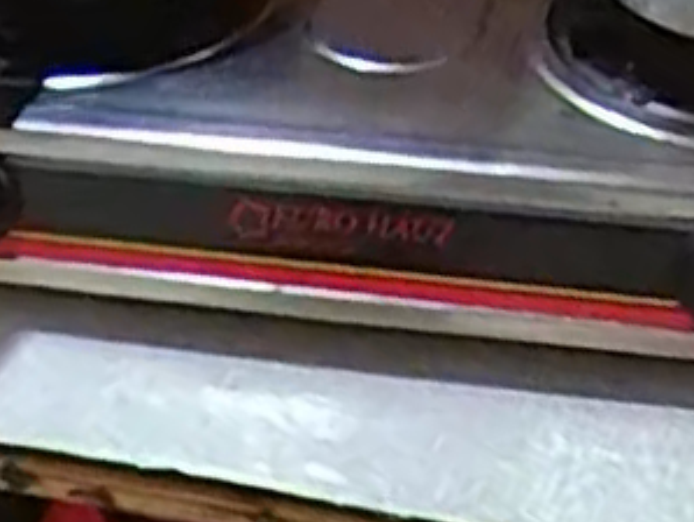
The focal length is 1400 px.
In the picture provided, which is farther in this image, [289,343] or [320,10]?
[320,10]

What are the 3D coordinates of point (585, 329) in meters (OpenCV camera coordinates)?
(0.127, 0.036, 0.745)

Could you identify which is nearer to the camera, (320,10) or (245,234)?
(245,234)

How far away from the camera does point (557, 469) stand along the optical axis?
72.4cm

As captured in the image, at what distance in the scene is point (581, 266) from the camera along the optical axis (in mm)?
743

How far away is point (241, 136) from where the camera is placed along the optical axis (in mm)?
793

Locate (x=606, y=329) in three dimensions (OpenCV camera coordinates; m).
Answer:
(0.138, 0.036, 0.744)

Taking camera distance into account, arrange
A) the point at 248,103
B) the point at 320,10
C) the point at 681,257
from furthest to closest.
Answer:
the point at 320,10
the point at 248,103
the point at 681,257

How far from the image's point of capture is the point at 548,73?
0.812 meters

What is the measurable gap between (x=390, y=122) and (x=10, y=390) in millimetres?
254

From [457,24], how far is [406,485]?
335mm

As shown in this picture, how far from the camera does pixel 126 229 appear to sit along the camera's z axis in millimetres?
789

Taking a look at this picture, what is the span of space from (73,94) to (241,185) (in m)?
0.124

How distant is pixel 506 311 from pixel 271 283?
0.424 feet

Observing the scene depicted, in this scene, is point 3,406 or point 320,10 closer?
point 3,406

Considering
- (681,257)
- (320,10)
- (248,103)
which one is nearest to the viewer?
(681,257)

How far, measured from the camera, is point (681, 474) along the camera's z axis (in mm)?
711

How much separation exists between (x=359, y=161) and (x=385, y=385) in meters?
0.123

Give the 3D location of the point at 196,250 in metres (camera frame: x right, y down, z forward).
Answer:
(-0.083, -0.006, 0.782)

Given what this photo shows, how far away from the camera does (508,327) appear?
759 millimetres

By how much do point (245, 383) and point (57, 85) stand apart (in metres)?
0.212

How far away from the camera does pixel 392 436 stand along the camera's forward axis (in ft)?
2.434

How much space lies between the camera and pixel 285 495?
70.6cm
